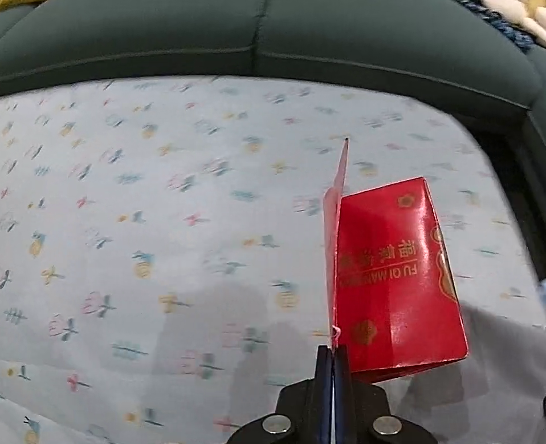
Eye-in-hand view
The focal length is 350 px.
| spatial distance pixel [317, 294] to pixel [170, 266] (centimetres) | 9.8 |
| d_depth(pixel [168, 186], pixel [317, 294]) (centimetres) | 4.6 |
| pixel [483, 54] depth estimate (centimetres) | 65.1 |
| pixel [168, 186]–pixel [208, 17] distance (centimetres) | 54.3 |
| range to pixel [318, 108] (centimetres) | 33.4 |
| far object pixel [208, 17] vs pixel [396, 259] | pixel [208, 17] |
| pixel [170, 266] camera range (centimetres) | 22.5 |
